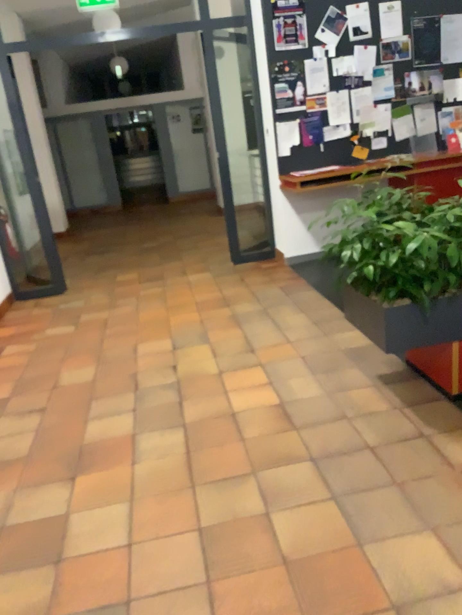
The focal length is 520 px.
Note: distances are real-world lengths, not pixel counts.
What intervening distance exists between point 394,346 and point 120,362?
1848mm

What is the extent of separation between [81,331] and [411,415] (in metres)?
2.66

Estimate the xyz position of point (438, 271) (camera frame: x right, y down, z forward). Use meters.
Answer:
(0.85, -0.12, 2.12)

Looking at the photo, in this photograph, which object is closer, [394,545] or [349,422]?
[394,545]

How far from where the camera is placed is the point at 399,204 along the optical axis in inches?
100

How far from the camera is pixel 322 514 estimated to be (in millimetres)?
1843

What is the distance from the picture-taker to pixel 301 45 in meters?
4.65

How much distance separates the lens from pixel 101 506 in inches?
80.2

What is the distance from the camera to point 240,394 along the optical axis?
9.16 feet

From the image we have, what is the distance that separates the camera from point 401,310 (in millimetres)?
2240

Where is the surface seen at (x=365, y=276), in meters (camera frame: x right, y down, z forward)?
(0.58, -0.11, 2.21)

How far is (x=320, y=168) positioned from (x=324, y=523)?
144 inches

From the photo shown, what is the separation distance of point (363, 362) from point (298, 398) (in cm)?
52

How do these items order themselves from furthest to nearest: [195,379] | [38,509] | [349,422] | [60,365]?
[60,365] → [195,379] → [349,422] → [38,509]

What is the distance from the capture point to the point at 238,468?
7.11 feet

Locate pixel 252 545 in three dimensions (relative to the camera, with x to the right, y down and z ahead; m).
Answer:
(0.08, 0.83, 1.75)

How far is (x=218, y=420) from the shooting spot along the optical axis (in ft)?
8.38

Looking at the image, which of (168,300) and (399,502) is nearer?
(399,502)

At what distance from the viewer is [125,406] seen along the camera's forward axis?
9.25 feet

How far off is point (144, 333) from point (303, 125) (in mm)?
2544

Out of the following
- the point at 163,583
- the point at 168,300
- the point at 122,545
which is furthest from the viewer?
the point at 168,300

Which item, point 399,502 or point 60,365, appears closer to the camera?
point 399,502

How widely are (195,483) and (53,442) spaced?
0.86 metres
